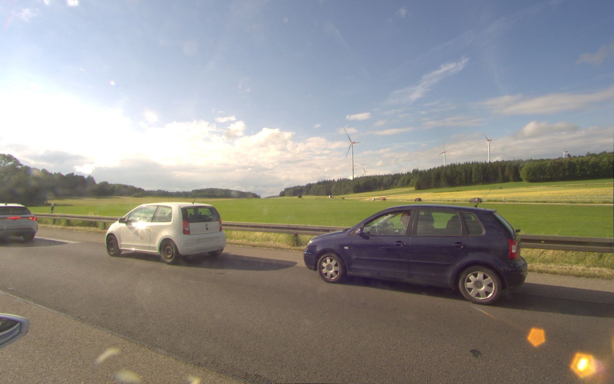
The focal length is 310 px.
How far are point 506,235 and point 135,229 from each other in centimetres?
823

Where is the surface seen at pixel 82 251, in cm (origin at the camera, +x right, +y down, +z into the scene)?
(-687, 156, 958)

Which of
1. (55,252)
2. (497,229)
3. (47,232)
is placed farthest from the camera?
(47,232)

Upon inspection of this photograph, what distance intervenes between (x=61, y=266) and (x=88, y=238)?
6.53m

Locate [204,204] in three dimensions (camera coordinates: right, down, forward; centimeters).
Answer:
(-278, 16, 848)

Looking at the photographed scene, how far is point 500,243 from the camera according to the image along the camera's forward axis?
14.9 ft

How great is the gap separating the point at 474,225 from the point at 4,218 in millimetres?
15095

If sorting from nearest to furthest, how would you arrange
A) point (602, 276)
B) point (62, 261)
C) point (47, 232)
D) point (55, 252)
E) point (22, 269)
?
point (602, 276) < point (22, 269) < point (62, 261) < point (55, 252) < point (47, 232)

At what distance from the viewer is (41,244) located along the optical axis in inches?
436

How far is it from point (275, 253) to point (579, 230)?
99.5ft

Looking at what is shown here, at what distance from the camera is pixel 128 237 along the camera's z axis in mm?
8373

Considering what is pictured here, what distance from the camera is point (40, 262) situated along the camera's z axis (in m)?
7.71

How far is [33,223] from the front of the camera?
39.5ft

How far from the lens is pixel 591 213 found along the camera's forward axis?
152 ft

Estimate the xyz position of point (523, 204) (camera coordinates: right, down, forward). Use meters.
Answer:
(51.46, 1.46, 74.94)

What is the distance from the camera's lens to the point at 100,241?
1184cm

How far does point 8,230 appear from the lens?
1147cm

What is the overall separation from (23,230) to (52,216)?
9.46m

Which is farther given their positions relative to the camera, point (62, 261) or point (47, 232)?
point (47, 232)

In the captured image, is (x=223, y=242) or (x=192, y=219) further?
(x=223, y=242)

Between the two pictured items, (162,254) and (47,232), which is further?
(47,232)

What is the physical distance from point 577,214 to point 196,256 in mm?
56483

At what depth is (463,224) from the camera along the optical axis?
15.8 feet
